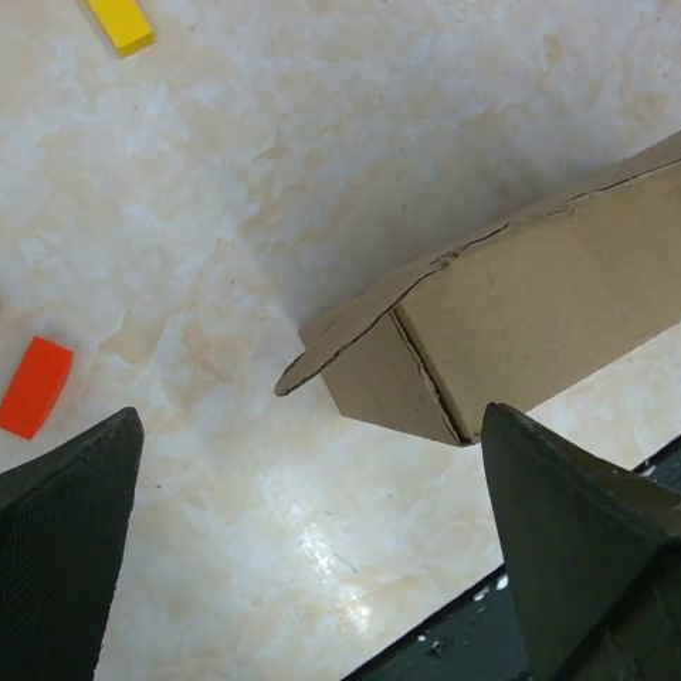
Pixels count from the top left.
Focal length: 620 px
How far must the jaws travel forward to reach the level of the cardboard seen at 507,315? Answer in a sentence.
Answer:
The forward distance from the fingertips along the gripper's axis to the cardboard seen at 507,315 is 2.3 inches.
Does the cardboard seen at 507,315 lie left or right of the jaws? Answer in a sentence.
Answer:
Aligning the TCP with the cardboard seen at 507,315 requires a shift to the right.
